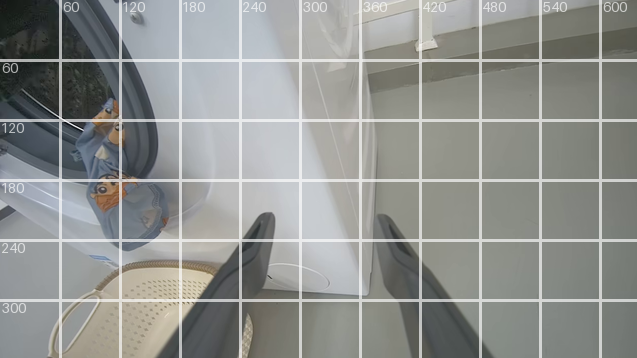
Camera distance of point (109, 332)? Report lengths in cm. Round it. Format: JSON {"value_cm": 42}
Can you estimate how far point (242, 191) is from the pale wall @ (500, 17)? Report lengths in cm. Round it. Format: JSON {"value_cm": 103}
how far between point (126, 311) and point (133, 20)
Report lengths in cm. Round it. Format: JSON {"value_cm": 52}
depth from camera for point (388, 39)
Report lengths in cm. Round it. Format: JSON {"value_cm": 88}
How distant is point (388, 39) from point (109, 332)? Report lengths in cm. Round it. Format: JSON {"value_cm": 110}
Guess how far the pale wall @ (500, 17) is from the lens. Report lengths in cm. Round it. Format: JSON {"value_cm": 79}
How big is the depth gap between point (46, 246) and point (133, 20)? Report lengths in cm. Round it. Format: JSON {"value_cm": 44}
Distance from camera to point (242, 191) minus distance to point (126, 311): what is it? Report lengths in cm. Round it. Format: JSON {"value_cm": -21}
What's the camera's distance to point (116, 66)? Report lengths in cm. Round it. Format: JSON {"value_cm": 19}
